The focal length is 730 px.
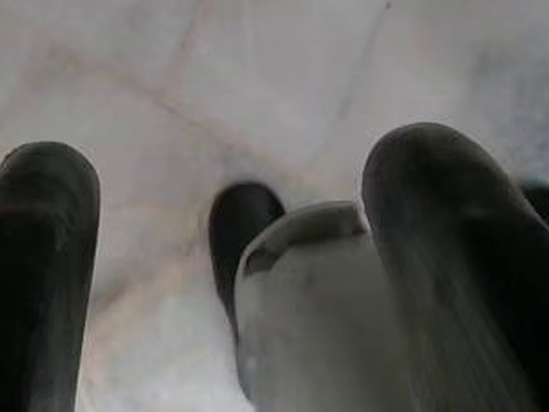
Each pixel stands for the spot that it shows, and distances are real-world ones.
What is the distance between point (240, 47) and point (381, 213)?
20.49 inches

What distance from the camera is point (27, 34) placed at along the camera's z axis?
1.883ft

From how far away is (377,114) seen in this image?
62.3 centimetres

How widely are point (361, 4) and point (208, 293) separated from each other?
278mm

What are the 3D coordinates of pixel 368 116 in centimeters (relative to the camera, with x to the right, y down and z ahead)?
(7.9, -7.7, 62.3)

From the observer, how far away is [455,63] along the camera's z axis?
62.6 cm

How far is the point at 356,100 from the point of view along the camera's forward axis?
620mm

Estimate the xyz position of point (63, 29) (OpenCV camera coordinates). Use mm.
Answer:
(-176, -147, 578)

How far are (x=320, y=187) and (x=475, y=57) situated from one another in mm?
171

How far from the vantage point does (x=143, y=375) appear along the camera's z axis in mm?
622

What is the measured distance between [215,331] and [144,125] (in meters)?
0.186

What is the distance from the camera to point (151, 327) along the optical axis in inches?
24.34

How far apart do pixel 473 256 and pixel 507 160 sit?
59.6 centimetres

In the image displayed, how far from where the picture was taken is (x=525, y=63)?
63.3cm

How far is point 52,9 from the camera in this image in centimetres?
57.4

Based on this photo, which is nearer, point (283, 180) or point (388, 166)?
point (388, 166)

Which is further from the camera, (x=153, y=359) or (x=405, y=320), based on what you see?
(x=153, y=359)

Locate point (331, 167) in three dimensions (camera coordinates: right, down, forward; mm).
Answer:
(47, -33, 624)

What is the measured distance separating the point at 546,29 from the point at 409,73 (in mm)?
123

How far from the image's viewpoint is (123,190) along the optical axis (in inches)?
23.70
